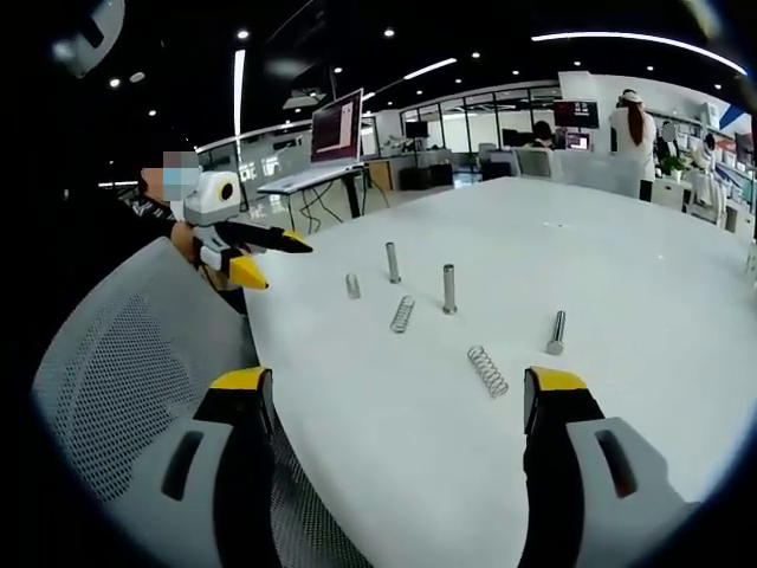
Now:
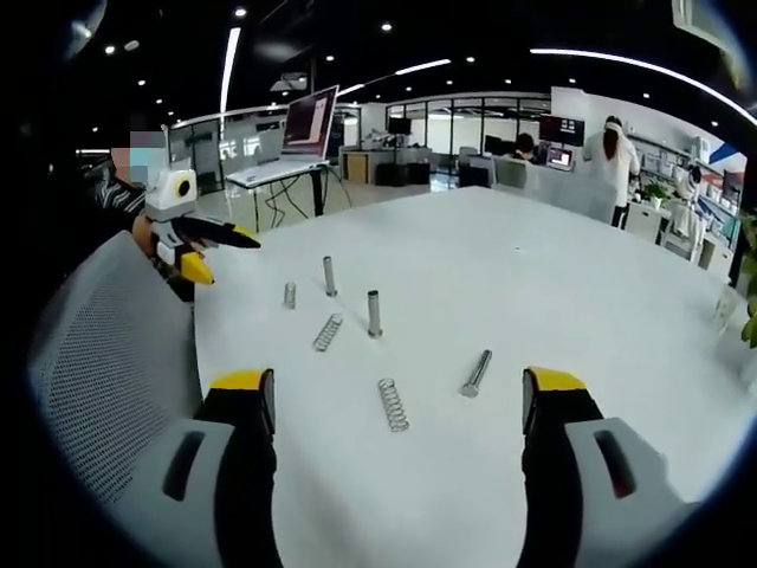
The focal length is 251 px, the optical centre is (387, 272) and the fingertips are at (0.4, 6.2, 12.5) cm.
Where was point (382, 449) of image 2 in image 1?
[480, 415]
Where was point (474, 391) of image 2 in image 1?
[560, 346]
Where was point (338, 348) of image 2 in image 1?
[416, 328]
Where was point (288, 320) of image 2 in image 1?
[356, 309]
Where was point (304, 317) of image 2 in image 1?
[373, 304]
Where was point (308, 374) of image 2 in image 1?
[388, 355]
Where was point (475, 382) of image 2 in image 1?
[557, 339]
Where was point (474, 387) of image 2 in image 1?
[559, 343]
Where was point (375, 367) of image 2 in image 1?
[458, 340]
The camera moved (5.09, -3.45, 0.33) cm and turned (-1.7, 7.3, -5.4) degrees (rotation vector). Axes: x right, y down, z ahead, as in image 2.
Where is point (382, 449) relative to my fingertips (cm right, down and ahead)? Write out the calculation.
In image 1: (480, 415)
Lens distortion: too large to triangulate
Depth by eye ≈ 17.1 cm
Right of the camera ≈ -0.4 cm
Down from the camera ≈ 14.8 cm
From the fingertips = (right, down, depth) - fingertips = (-0.4, 14.8, 17.1) - (0.4, 6.2, 12.5) = (-0.8, 8.6, 4.6) cm
Is that point where the fingertips would close? no
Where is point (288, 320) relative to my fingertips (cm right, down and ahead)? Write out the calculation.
In image 1: (356, 309)
Lens distortion: too large to triangulate
Depth by eye ≈ 33.0 cm
Right of the camera ≈ -14.1 cm
Down from the camera ≈ 6.8 cm
From the fingertips = (right, down, depth) - fingertips = (-14.1, 6.8, 33.0) - (0.4, 6.2, 12.5) = (-14.5, 0.6, 20.5) cm
Is that point where the fingertips would close? no
